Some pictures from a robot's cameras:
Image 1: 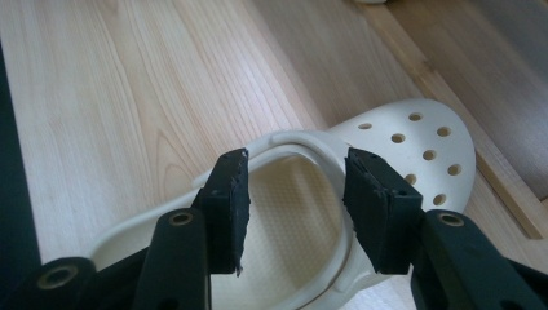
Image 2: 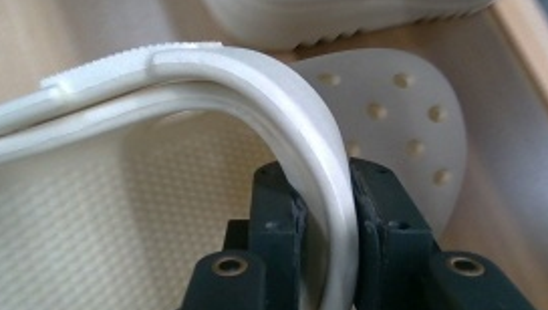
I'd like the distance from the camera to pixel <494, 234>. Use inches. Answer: about 10.9 inches
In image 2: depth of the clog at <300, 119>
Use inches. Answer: about 3.5 inches
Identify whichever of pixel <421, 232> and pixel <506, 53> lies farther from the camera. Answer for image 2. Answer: pixel <506, 53>
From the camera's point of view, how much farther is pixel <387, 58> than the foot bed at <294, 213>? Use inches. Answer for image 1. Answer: about 2.5 inches
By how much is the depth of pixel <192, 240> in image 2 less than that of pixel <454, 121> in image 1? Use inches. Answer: 1.1 inches
